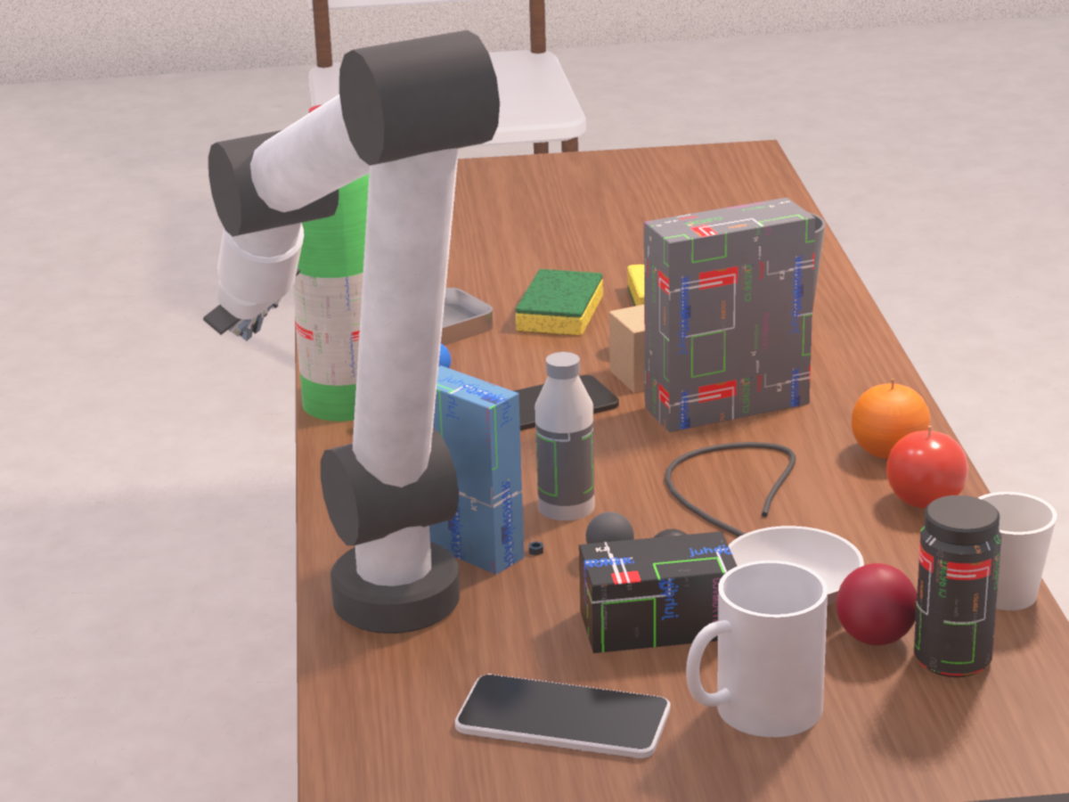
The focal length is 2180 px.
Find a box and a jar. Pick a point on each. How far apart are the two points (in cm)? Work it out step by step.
Box: pixel (728, 313), depth ~ 209.9 cm
Jar: pixel (957, 585), depth ~ 169.1 cm
Difference in the image plane ~ 26.8 cm
Depth difference = 209.9 - 169.1 = 40.8 cm
Straight-line distance = sqrt(difference in the image plane**2 + depth difference**2) = sqrt(26.8**2 + 40.8**2) = 48.8 cm
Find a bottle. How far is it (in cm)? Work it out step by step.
Location: (565, 442)
Edge pixels: (562, 352), (566, 519)
Size in pixels = sqrt((566 - 562)**2 + (519 - 352)**2) = 167 px
Physical size ~ 15.6 cm
Distance from the camera = focal length * physical size / size in pixels = 2180 * 15.6 / 167 = 203.6 cm
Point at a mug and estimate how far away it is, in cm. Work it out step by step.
Location: (766, 649)
Edge pixels: (753, 734), (759, 561)
Size in pixels = sqrt((759 - 753)**2 + (734 - 561)**2) = 173 px
Physical size ~ 13.3 cm
Distance from the camera = focal length * physical size / size in pixels = 2180 * 13.3 / 173 = 167.6 cm
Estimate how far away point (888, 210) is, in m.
4.39
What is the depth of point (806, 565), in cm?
188.1
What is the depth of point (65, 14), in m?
5.25
